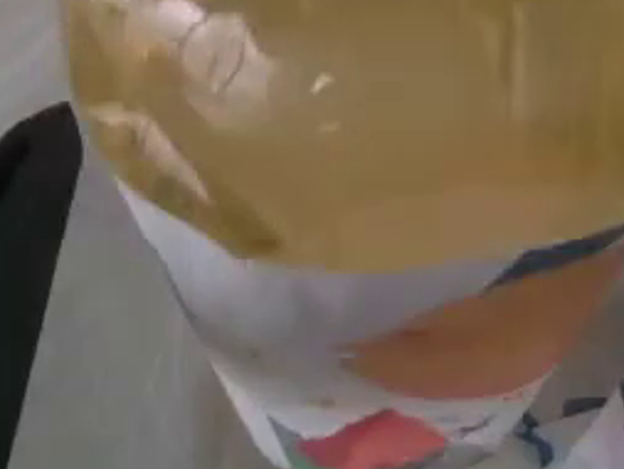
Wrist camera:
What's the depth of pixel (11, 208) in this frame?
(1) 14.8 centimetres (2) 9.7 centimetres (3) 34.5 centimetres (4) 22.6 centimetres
(2) 9.7 centimetres

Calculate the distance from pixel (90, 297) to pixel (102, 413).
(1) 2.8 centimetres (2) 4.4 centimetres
(1) 2.8 centimetres

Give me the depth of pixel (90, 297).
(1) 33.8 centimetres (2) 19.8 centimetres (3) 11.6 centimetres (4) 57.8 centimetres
(2) 19.8 centimetres

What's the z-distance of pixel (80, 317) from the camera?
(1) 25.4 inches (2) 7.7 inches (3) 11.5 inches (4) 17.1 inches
(2) 7.7 inches

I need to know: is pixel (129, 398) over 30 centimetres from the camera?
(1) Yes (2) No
(2) No

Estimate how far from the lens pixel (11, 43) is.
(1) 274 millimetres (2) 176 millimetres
(2) 176 millimetres

